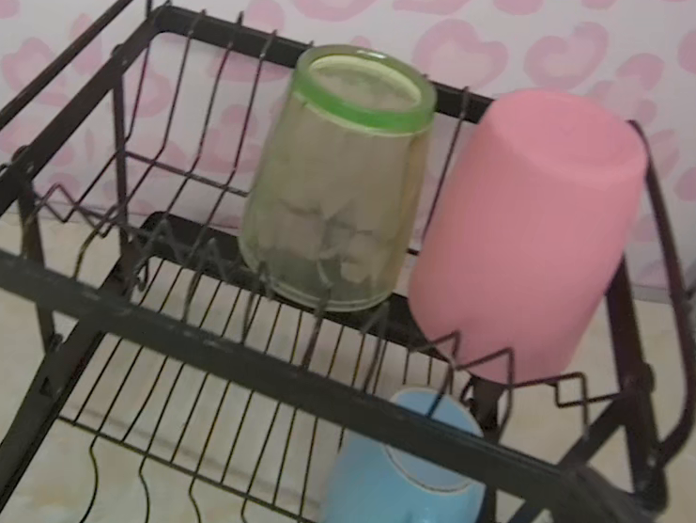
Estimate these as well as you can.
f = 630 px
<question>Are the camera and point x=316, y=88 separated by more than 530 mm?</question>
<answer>Nope.</answer>
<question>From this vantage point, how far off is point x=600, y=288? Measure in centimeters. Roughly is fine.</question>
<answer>28 cm.</answer>
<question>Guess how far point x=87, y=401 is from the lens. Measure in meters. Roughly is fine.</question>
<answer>0.44 m.</answer>
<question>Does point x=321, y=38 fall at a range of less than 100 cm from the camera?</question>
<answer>Yep.</answer>
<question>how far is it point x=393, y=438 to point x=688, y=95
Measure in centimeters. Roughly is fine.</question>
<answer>45 cm.</answer>
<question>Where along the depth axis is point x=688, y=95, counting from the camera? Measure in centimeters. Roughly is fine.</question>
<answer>55 cm.</answer>
